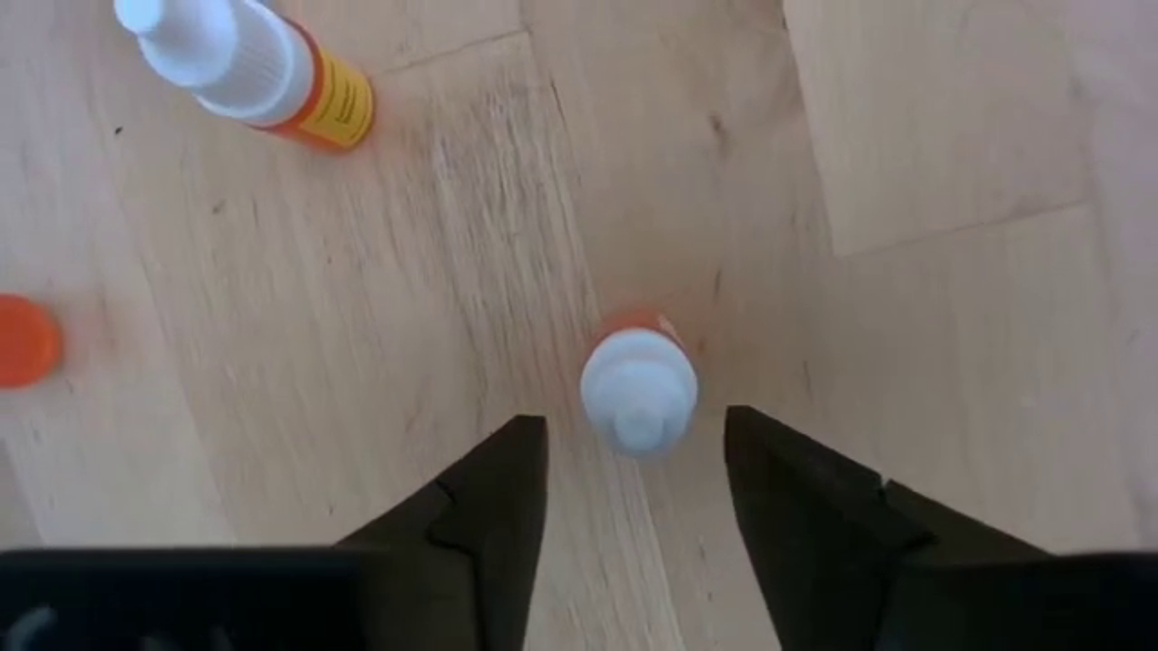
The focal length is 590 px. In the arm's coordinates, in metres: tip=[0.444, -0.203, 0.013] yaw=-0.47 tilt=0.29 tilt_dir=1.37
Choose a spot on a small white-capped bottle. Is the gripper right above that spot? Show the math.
Small white-capped bottle: pixel (637, 387)
Where the gripper would land: (638, 429)
Offset right in the picture: about -0.001 m
Offset up in the picture: about 0.013 m
Picture right, in the arm's axes = (cos(yaw), sin(yaw)) = (cos(-0.47), sin(-0.47)) = (0.892, -0.453)
Picture up, in the arm's axes = (-sin(yaw), cos(yaw)) = (0.453, 0.892)
Move = offset right * picture right + offset up * picture up = -0.001 * (0.892, -0.453) + 0.013 * (0.453, 0.892) = (0.005, 0.012) m
New position = tip + move = (0.444, -0.203) + (0.005, 0.012) = (0.449, -0.191) m
Distance to move = sqrt(0.005^2 + 0.012^2) = 0.013 m
Lined up (within 0.02 m)? 0.013 < 0.02, so yes
